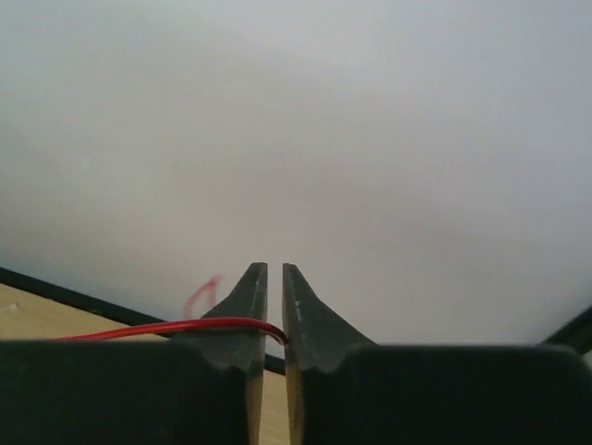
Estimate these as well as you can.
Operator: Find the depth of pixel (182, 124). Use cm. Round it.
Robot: 45 centimetres from the camera.
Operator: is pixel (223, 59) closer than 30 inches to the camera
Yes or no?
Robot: Yes
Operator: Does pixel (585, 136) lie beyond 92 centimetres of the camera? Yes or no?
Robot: No
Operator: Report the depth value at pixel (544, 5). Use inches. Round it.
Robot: Looks like 13 inches.
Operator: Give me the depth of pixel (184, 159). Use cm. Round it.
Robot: I'd say 48 centimetres.
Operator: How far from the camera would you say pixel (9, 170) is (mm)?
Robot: Roughly 525 millimetres from the viewpoint.
